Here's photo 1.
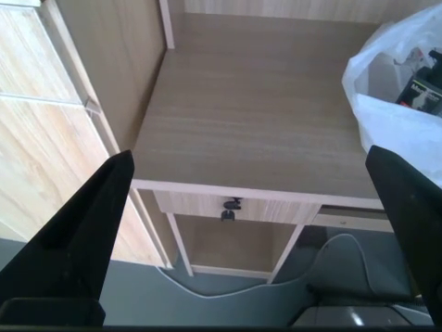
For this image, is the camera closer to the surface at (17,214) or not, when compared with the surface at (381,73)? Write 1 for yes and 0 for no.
0
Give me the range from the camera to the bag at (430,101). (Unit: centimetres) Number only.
47.1
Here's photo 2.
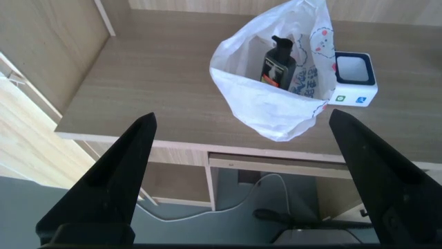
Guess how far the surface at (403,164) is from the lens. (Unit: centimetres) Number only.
8.7
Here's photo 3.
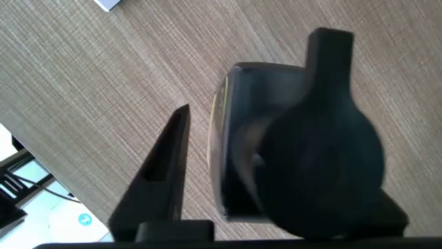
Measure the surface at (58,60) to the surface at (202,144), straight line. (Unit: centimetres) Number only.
12.9
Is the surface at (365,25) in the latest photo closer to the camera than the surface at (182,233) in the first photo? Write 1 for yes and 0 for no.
1
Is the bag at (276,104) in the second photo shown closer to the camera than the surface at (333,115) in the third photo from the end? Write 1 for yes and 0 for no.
1
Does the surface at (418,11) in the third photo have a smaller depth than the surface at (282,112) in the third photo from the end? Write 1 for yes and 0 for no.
1
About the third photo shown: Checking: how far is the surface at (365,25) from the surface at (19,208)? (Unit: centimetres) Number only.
76.2
